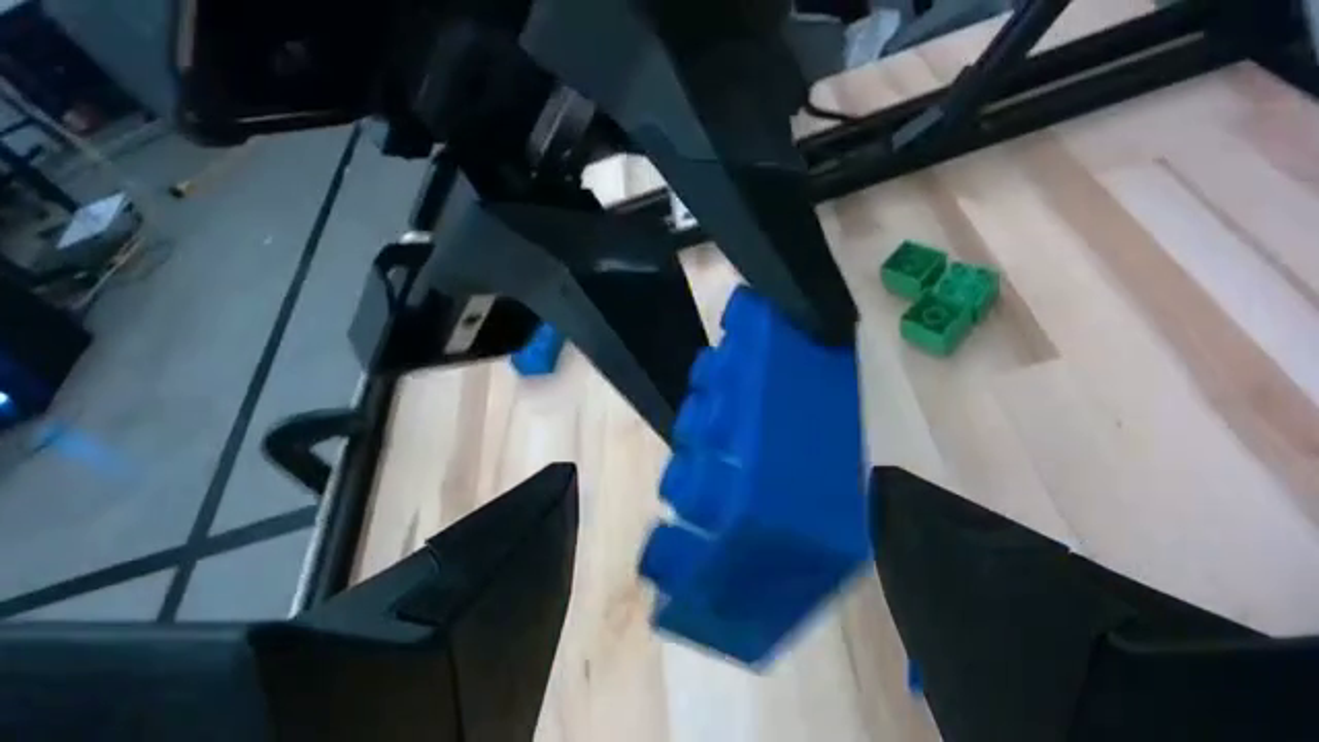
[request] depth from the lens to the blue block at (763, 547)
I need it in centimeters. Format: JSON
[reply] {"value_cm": 9}
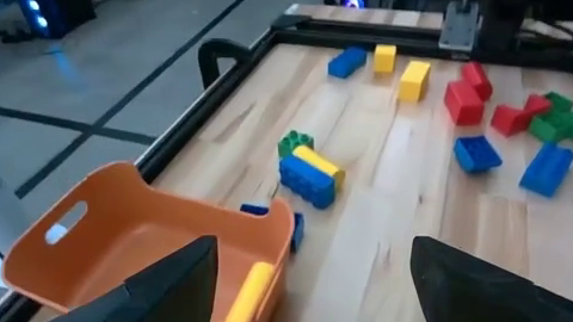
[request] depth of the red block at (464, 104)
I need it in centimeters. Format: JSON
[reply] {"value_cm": 47}
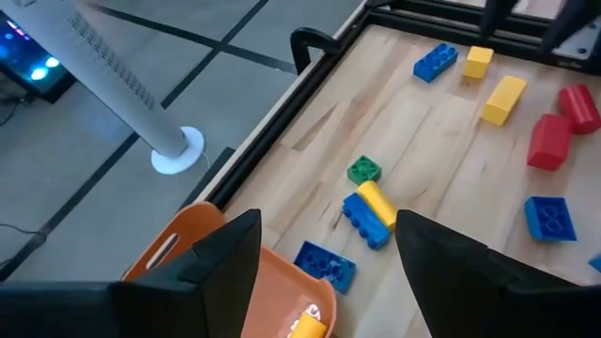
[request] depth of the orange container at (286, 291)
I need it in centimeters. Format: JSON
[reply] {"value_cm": 35}
